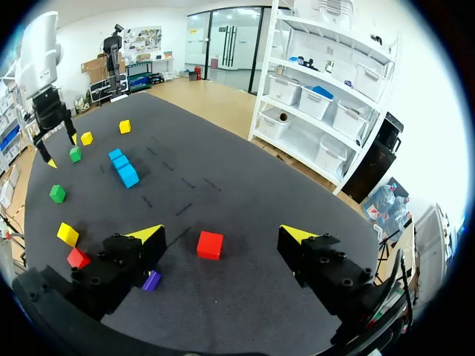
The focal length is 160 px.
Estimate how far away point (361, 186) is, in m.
1.14
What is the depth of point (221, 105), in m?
2.33
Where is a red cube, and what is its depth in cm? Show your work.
Pixel: (209, 245)
Opposite edges: (197, 243), (221, 248)
Apparent span = sqrt((221 - 197)^2 + (248 - 243)^2) = 25 px
Physical span: about 3.1 cm
Depth = focal length * physical span / apparent span = 160 * 3.1 / 25 = 19.8 cm
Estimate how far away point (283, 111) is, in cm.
146.2
